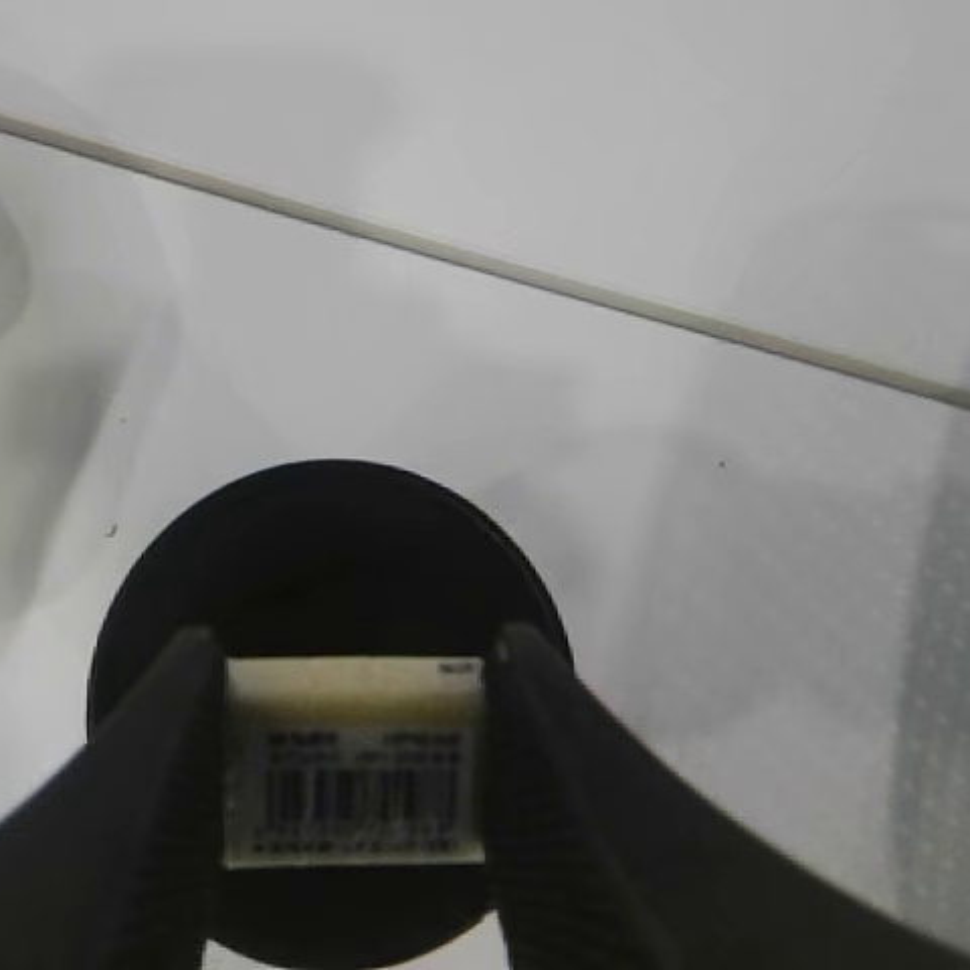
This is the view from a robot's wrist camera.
fingertip move to the white eraser at pixel [358, 762]: right: 0.001 m, down: 0.004 m, back: 0.014 m
